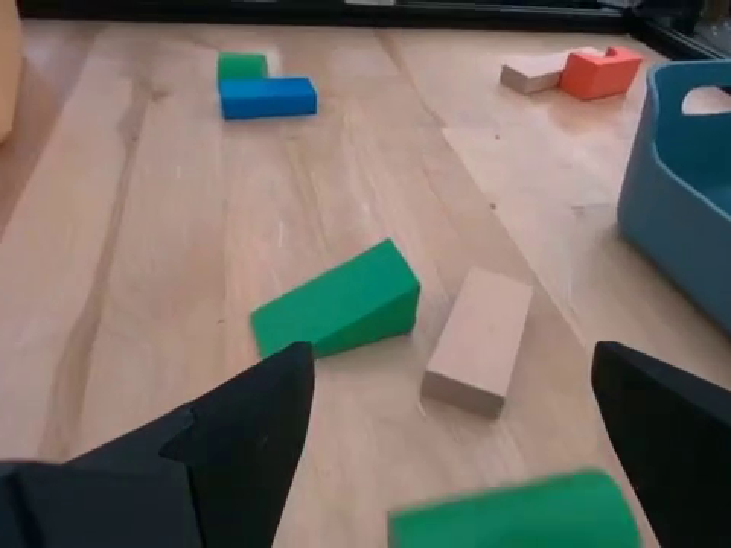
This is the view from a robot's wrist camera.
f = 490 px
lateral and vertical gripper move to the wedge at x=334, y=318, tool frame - 3.6 centimeters left; 2.3 centimeters down
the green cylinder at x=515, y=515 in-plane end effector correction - 1.8 centimeters right; 4.6 centimeters down
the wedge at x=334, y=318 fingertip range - 8.2 centimeters
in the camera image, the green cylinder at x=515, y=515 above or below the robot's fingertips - below
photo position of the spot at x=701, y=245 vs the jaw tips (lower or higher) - higher
